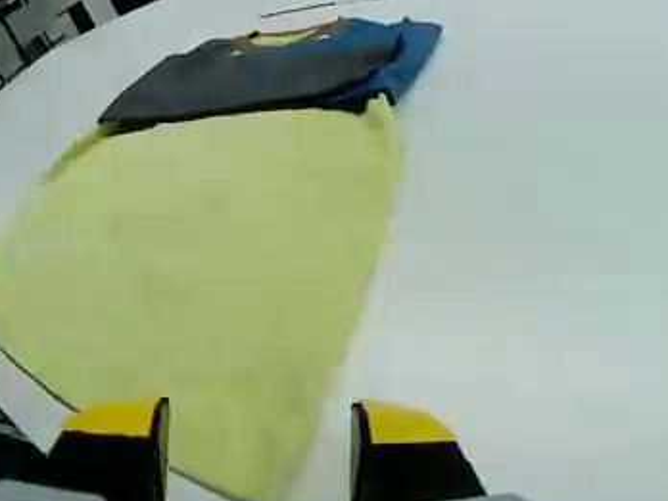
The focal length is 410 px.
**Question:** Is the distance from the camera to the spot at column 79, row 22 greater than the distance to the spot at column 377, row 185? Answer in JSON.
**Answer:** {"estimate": true}

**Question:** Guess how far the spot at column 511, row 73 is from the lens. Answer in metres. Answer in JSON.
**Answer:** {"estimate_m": 0.25}

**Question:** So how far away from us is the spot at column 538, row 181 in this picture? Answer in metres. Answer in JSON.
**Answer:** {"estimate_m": 0.19}

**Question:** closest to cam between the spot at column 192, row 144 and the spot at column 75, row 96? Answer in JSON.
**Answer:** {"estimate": "spot at column 192, row 144"}

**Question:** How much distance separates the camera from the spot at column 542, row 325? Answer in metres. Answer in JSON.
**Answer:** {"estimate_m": 0.14}

